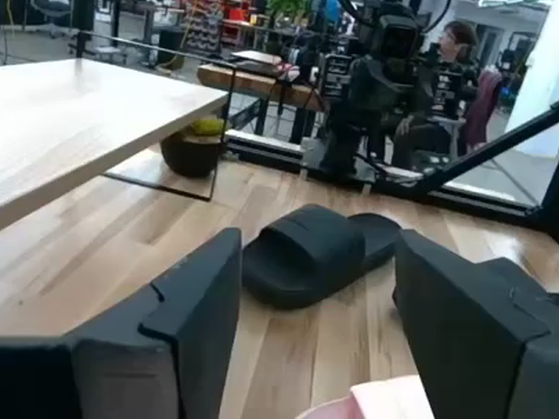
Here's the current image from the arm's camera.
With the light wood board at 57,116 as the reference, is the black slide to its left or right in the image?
right
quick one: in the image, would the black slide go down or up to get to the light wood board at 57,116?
up
